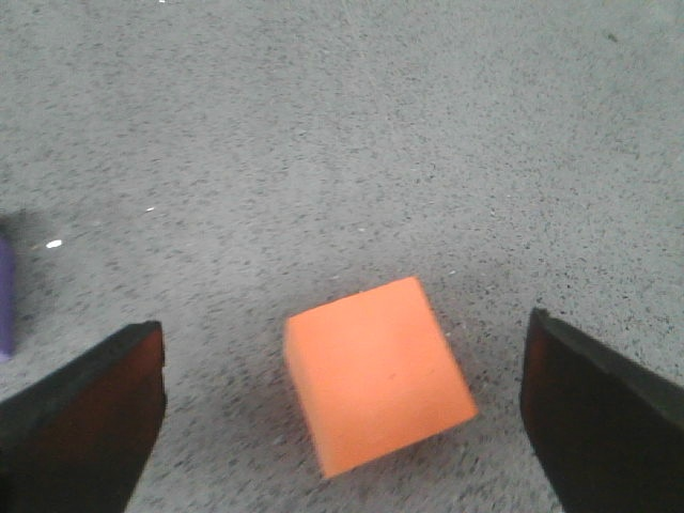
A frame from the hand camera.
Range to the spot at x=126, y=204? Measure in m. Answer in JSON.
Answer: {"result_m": 0.302}
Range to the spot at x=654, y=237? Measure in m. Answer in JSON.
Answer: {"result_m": 0.338}
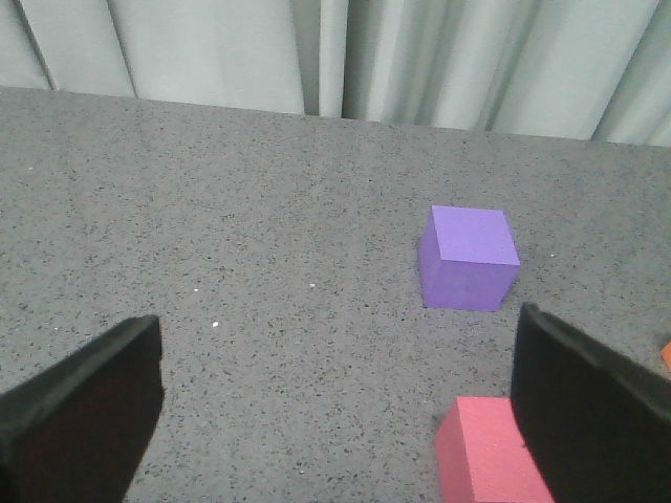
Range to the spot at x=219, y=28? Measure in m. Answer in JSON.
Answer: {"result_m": 0.550}
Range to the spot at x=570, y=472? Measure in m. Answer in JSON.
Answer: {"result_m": 0.091}
